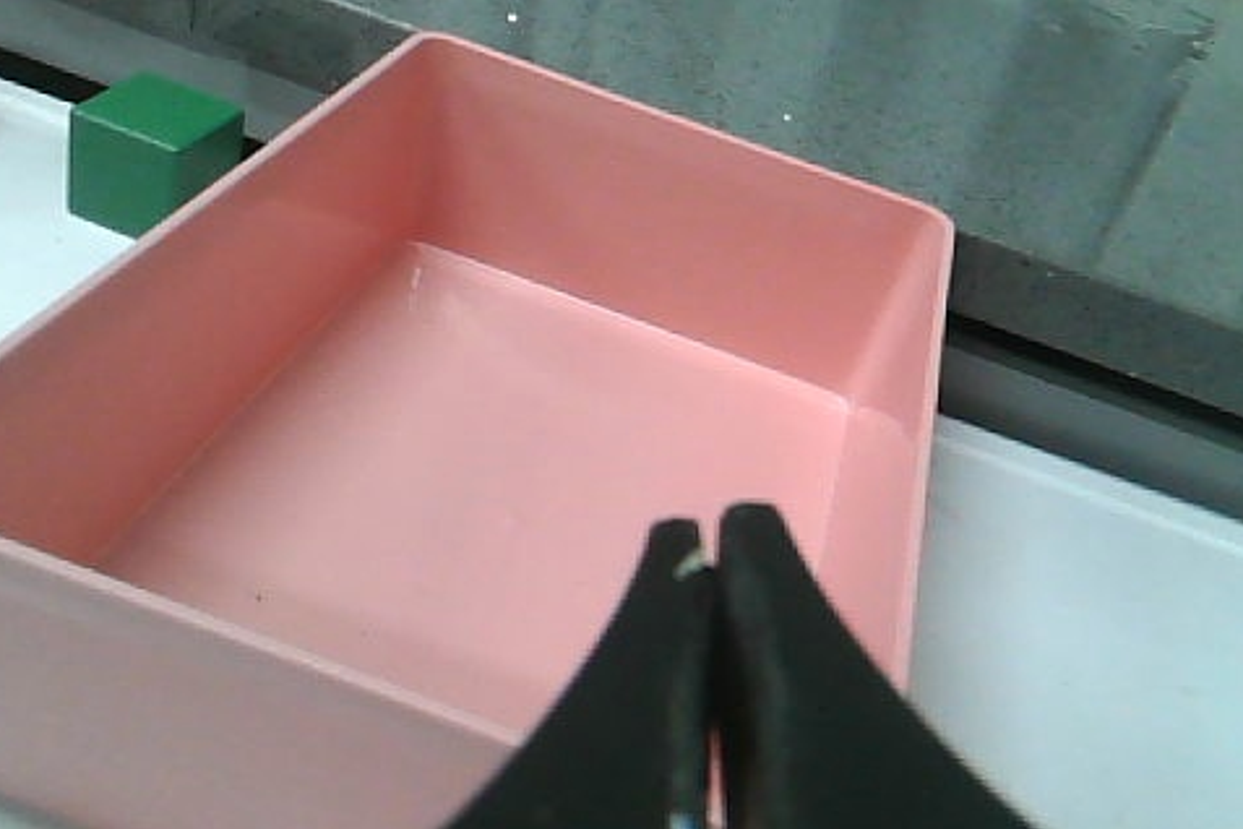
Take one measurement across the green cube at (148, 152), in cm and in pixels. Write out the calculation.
Physical size ≈ 6.8 cm
Endpoints: (119, 229), (176, 81)
Size in the image = √((176 − 119)² + (229 − 81)²) = 159 px
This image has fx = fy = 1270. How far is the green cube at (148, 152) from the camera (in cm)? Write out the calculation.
Depth = focal length × physical size / size in the image = 1270 × 6.8 / 159 = 54.3 cm
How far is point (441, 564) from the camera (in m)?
0.421
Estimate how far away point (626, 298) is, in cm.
56.6
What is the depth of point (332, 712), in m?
0.273
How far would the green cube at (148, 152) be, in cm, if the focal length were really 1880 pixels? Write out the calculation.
Depth = focal length × physical size / size in the image = 1880 × 6.8 / 159 = 80.4 cm
